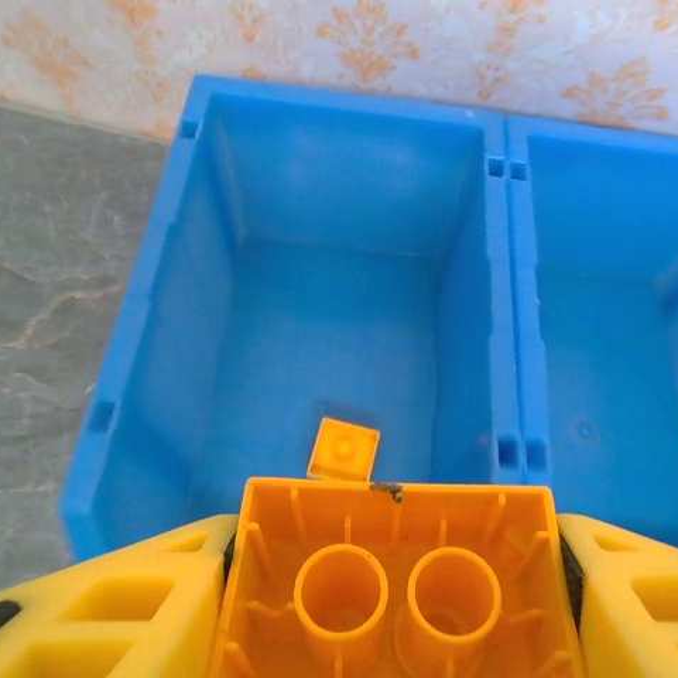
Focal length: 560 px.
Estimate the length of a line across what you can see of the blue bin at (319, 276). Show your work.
Actual span ≈ 15.4 cm
Edges: (119, 318), (510, 299)
Span in pixels = sqrt((510 - 119)^2 + (318 - 299)^2) = 391 px
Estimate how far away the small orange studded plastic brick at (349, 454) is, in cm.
28.9
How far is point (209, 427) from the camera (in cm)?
29.9
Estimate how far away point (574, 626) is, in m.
0.07
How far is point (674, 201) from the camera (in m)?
0.31
